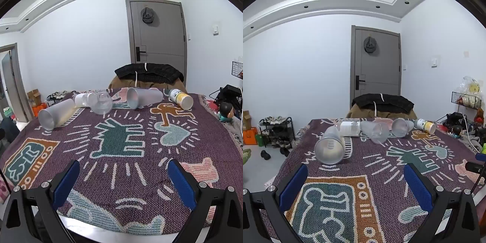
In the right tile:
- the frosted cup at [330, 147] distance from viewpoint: 0.3 m.
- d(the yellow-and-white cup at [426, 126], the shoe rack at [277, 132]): 2.0 m.
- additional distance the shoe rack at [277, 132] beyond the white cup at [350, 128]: 1.0 m.
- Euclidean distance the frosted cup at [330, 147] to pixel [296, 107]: 1.8 m.
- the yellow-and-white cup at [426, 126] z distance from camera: 0.6 m.
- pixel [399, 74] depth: 1.9 m.
